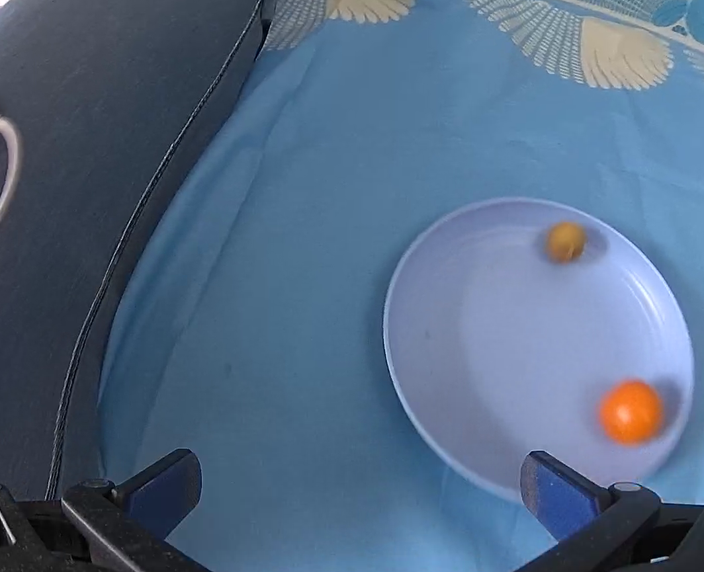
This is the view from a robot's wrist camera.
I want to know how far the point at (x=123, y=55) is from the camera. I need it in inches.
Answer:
The camera is separated from the point at (x=123, y=55) by 10.5 inches.
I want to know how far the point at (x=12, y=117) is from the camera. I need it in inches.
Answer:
The camera is separated from the point at (x=12, y=117) by 7.9 inches.
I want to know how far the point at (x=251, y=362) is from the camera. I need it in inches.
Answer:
The camera is separated from the point at (x=251, y=362) by 11.1 inches.
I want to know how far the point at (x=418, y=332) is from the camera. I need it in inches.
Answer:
The camera is separated from the point at (x=418, y=332) by 10.9 inches.
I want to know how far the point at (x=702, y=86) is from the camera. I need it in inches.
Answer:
The camera is separated from the point at (x=702, y=86) by 16.2 inches.
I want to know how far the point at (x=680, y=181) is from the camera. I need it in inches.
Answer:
The camera is separated from the point at (x=680, y=181) by 13.6 inches.
